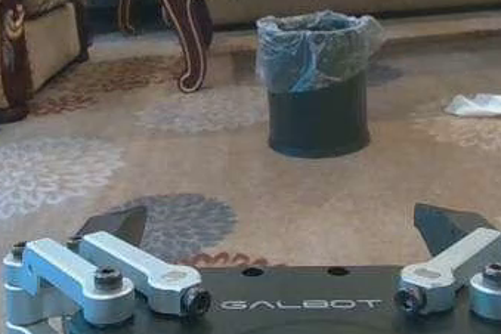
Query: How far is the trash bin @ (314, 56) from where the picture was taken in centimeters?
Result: 115.6
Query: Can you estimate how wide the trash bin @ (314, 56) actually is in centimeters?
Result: 20.7
